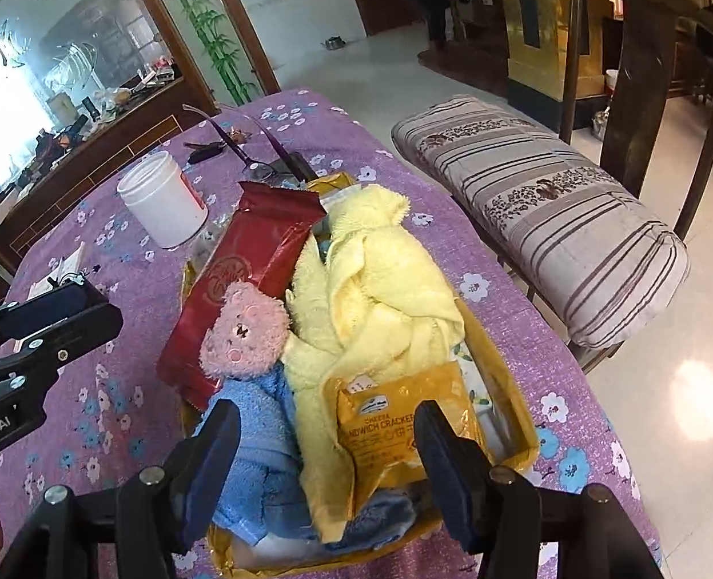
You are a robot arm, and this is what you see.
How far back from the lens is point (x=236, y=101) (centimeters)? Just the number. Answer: 124.7
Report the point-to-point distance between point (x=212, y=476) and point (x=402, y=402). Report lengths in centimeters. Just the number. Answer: 9.1
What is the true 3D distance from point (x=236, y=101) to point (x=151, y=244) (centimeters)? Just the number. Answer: 110.5
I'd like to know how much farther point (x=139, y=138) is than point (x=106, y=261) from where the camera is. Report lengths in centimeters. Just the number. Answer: 59.0
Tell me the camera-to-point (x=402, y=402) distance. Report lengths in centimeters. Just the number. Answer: 14.9
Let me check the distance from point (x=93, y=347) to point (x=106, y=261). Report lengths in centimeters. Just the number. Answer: 41.5
